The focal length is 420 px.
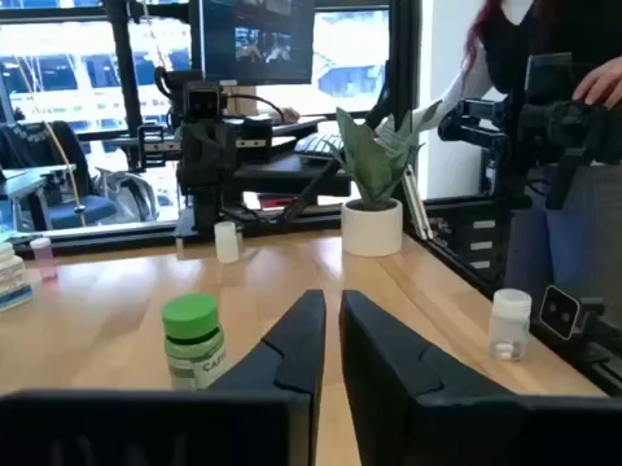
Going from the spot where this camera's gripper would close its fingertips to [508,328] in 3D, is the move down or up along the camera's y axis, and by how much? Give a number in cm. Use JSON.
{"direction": "down", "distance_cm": 7.1}

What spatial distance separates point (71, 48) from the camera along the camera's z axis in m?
2.540

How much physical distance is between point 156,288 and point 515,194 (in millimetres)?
685

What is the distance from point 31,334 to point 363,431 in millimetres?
549

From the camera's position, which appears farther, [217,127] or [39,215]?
[39,215]

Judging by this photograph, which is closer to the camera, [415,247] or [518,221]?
[415,247]

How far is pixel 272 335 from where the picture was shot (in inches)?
3.03

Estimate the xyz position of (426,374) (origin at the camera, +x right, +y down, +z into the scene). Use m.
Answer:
(0.017, 0.021, 0.063)

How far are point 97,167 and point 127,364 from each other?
8.979 ft

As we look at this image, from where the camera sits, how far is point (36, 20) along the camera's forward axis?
245.4cm

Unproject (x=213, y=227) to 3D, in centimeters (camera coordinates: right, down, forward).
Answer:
(-17.8, -1.0, 75.6)

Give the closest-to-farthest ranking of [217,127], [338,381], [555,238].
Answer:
[338,381] → [217,127] → [555,238]

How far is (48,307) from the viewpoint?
562mm

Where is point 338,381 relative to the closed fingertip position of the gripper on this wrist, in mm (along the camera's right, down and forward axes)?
(20, 119, 282)

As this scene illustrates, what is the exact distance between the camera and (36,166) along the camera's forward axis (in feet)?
7.692

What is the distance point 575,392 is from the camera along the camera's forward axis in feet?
1.183

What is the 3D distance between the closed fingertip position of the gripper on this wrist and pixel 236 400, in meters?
0.075

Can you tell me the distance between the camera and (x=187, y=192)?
745mm

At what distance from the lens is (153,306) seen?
55.6cm

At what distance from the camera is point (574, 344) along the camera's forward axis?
1.350 feet

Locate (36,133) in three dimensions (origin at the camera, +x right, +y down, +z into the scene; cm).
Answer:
(-158.1, -57.2, 234.2)

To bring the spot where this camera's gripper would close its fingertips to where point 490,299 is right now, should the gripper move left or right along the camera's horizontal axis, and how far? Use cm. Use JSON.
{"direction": "right", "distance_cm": 21.8}

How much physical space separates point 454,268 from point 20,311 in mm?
621

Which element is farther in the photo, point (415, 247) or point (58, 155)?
point (58, 155)

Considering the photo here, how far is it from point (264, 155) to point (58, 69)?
2571mm

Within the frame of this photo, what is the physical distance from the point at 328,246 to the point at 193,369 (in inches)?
16.81

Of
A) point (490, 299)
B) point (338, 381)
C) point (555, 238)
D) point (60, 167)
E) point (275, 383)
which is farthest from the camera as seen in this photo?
point (60, 167)
